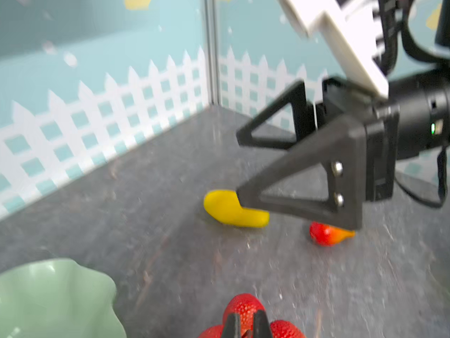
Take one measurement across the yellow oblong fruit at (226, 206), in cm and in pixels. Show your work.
True size ≈ 11.0 cm
Edges: (206, 194), (260, 227)
Size in the image = √((260 − 206)² + (227 − 194)²) = 63 px
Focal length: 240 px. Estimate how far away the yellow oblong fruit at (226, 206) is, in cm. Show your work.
Distance = focal length × true size / size in the image = 240 × 11.0 / 63 = 41.9 cm
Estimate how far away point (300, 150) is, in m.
0.14
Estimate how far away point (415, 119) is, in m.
0.16
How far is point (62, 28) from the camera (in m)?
0.44
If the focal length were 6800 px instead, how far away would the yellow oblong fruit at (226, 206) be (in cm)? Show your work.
Distance = focal length × true size / size in the image = 6800 × 11.0 / 63 = 1187.3 cm
